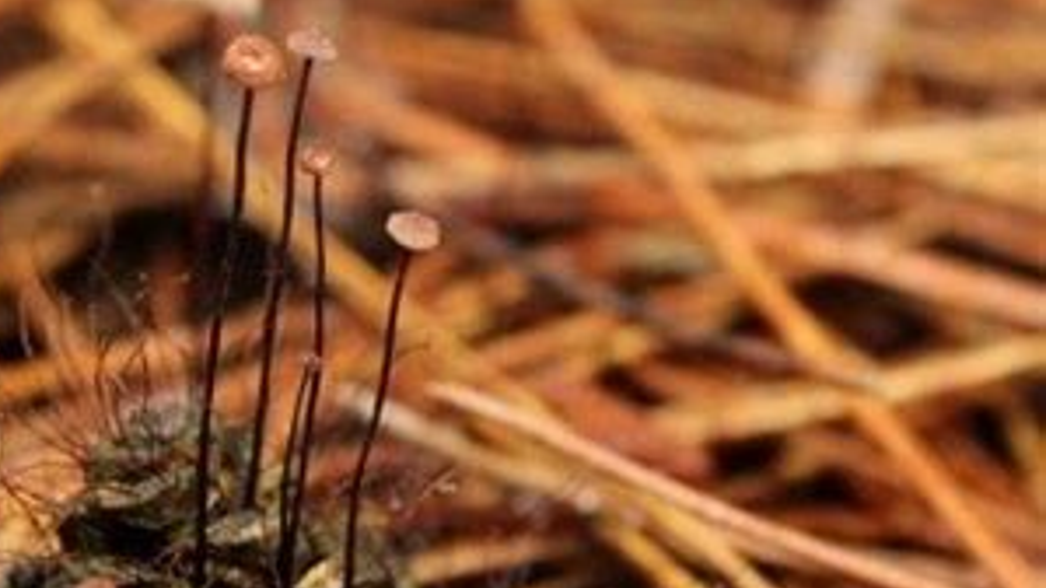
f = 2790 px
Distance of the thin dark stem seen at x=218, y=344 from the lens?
Around 0.140 m

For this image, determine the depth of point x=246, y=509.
Around 0.138 m

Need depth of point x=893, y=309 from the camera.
Around 0.179 m

